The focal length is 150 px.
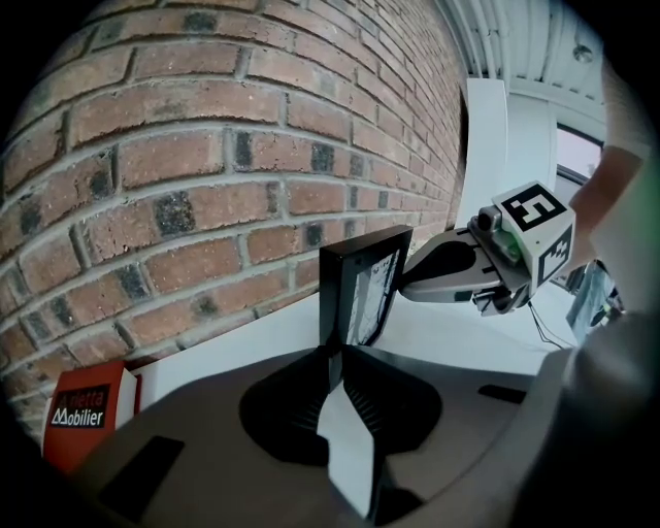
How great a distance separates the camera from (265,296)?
22.3 cm

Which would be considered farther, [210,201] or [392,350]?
[392,350]

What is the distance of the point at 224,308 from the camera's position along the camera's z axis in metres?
0.18

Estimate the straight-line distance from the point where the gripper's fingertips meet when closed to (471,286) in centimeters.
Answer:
13.1

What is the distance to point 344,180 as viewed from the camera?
0.809 feet

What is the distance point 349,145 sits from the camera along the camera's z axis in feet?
0.73

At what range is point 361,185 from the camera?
0.28 m

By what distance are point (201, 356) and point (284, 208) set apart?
0.23 m

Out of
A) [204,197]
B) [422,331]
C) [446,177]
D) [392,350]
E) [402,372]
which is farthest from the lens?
[446,177]

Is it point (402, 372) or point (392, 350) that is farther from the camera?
point (392, 350)

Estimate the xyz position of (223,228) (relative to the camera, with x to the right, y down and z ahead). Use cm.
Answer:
(-12.4, -4.2, 15.3)

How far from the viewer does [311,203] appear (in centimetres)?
22.1

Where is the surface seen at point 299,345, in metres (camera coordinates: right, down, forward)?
(-0.043, 0.106, 0.190)

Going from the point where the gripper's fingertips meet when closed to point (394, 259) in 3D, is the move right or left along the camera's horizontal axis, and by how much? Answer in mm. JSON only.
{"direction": "right", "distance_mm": 46}

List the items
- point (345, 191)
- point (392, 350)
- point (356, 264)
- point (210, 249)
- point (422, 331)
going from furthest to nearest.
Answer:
point (345, 191) > point (422, 331) > point (392, 350) > point (210, 249) > point (356, 264)

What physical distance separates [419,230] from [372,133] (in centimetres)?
45.2

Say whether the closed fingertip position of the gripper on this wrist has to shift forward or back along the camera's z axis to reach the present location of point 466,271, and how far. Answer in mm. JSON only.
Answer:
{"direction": "forward", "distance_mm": 20}

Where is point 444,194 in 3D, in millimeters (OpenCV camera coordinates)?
(645, -409, 732)

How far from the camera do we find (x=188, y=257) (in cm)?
13.5

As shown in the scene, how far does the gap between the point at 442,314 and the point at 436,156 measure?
25.04 inches

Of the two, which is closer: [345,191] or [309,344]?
[309,344]

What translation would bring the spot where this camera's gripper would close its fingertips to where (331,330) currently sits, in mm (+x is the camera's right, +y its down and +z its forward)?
(-9, -7, -4)

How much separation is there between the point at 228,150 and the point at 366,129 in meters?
0.24

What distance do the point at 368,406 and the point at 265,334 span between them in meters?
0.17

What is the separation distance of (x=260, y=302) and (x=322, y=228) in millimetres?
153

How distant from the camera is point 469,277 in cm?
12.5

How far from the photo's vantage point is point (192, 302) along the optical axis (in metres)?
0.15
